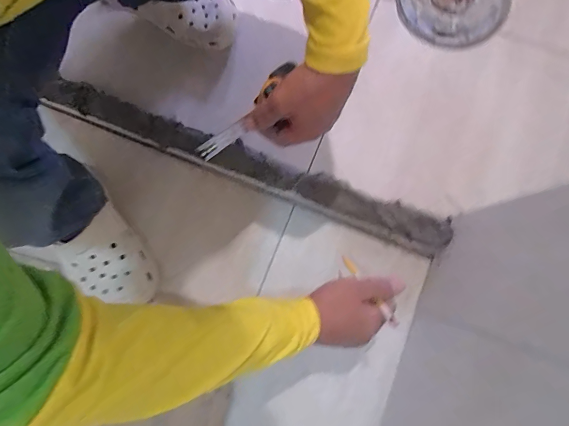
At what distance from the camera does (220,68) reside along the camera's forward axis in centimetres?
62.0

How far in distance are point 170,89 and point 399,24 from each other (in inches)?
16.82

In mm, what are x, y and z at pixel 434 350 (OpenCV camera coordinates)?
(218, 198, 544)

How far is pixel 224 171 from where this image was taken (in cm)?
57.9

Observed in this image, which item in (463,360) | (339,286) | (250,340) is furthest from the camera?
(463,360)

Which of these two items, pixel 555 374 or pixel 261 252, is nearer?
pixel 555 374

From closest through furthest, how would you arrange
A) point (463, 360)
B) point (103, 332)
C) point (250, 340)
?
point (103, 332), point (250, 340), point (463, 360)

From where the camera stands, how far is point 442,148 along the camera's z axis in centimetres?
60.9

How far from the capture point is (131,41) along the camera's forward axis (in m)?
0.60

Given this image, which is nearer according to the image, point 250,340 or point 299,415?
point 250,340

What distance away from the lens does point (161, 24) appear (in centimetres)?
59.6

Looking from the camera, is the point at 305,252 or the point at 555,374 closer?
the point at 555,374

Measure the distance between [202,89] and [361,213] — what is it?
350 millimetres

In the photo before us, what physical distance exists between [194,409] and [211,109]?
0.47 meters

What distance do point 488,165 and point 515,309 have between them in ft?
0.81

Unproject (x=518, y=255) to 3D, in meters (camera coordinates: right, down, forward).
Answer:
(0.275, 0.048, 0.430)

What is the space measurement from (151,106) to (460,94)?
0.54 m

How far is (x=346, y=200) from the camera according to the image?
1.793 feet

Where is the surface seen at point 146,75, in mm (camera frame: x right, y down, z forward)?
(-244, -244, 615)

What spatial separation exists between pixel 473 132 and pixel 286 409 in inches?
21.09

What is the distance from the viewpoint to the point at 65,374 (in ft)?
0.79

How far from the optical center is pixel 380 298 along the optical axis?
425 mm

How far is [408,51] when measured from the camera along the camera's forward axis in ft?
2.03
